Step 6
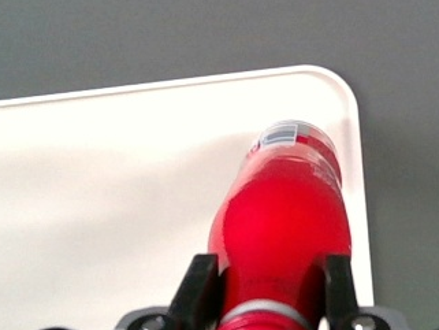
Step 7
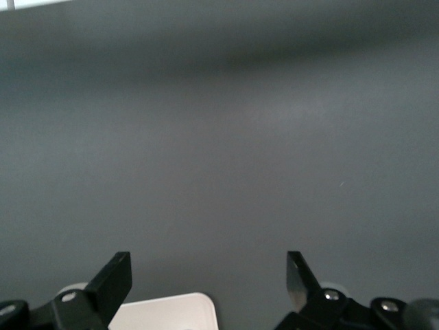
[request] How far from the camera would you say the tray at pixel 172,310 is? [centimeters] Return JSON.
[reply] {"answer_cm": 51.5}
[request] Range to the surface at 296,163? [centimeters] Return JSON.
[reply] {"answer_cm": 51.8}
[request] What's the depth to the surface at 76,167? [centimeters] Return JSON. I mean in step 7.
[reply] {"answer_cm": 52.8}
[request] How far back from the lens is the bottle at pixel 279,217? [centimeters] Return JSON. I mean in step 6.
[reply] {"answer_cm": 16.4}
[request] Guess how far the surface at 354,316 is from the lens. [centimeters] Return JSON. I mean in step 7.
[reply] {"answer_cm": 9.0}
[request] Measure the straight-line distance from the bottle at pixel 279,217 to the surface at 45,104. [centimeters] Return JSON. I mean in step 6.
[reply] {"answer_cm": 24.5}
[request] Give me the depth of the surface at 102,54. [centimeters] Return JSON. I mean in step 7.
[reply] {"answer_cm": 53.2}
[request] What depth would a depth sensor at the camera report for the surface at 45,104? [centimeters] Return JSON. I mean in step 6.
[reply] {"answer_cm": 36.3}
